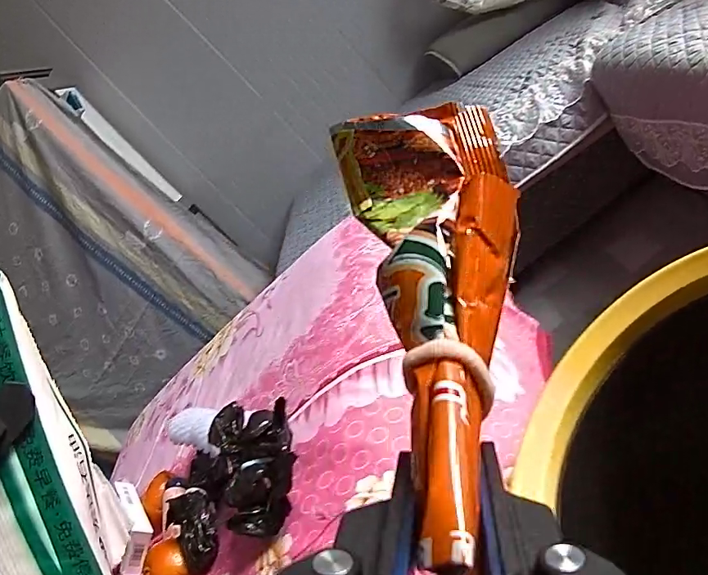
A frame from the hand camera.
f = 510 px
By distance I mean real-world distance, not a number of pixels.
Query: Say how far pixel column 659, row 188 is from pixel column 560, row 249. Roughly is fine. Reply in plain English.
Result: Somewhere around 32 cm.
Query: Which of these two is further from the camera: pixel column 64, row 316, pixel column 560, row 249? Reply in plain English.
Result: Pixel column 64, row 316 lies farther out.
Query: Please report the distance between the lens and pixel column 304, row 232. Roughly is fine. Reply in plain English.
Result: Estimated at 142 cm.
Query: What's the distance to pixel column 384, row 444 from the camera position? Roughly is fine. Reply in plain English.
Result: I'd estimate 31 cm.
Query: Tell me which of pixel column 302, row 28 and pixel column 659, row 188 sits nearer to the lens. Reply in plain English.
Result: That would be pixel column 659, row 188.
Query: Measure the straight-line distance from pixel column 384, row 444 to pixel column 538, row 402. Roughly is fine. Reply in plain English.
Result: Somewhere around 10 cm.
